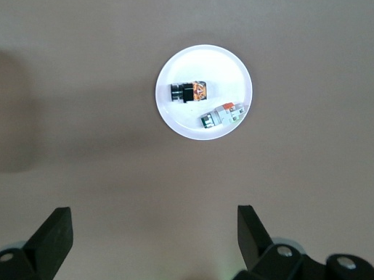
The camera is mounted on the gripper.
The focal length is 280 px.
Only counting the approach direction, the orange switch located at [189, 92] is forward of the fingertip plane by 0.38 meters.
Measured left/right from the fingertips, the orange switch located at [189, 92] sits 0.04 meters right.
